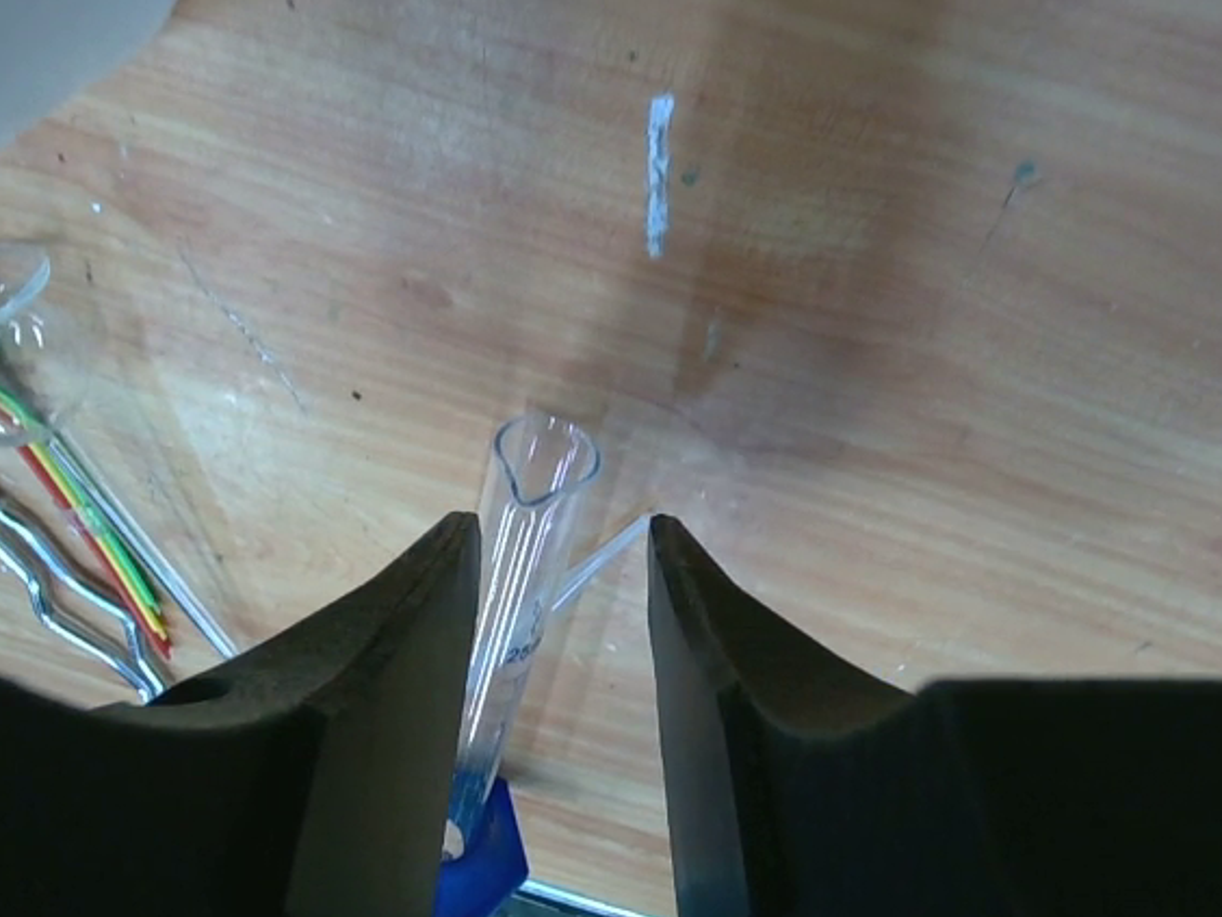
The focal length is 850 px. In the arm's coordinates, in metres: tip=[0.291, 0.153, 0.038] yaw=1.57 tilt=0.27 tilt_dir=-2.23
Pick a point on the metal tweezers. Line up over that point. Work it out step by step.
Metal tweezers: pixel (5, 525)
Where the gripper would land: (591, 447)
Error right in the picture ~ -0.168 m
Error up in the picture ~ -0.062 m
Picture right, in the arm's axes = (cos(yaw), sin(yaw)) = (cos(1.57), sin(1.57)) = (0.001, 1.000)
Picture up, in the arm's axes = (-sin(yaw), cos(yaw)) = (-1.000, 0.001)
Move = error right * picture right + error up * picture up = -0.168 * (0.001, 1.000) + (-0.062) * (-1.000, 0.001) = (0.062, -0.168) m
Target = tip + move = (0.291, 0.153) + (0.062, -0.168) = (0.353, -0.015) m
Length of the move = sqrt(0.062**2 + (-0.168)**2) = 0.179 m
Already lined up (within 0.02 m)? 0.179 >= 0.02, so no
